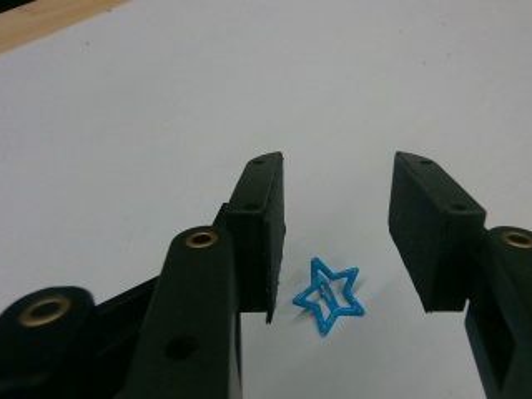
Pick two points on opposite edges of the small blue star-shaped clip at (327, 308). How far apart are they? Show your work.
Physical span ≈ 2.6 cm
Edges: (321, 334), (337, 273)
Apparent span = √((337 − 321)² + (334 − 273)²) = 63 px
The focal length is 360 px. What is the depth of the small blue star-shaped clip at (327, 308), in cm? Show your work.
Distance from the camera = focal length × physical span / apparent span = 360 × 2.6 / 63 = 14.9 cm
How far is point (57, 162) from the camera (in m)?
0.204
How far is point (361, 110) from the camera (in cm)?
21.8
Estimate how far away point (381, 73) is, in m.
0.234
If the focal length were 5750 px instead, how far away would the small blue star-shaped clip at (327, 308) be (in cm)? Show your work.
Distance from the camera = focal length × physical span / apparent span = 5750 × 2.6 / 63 = 237.3 cm
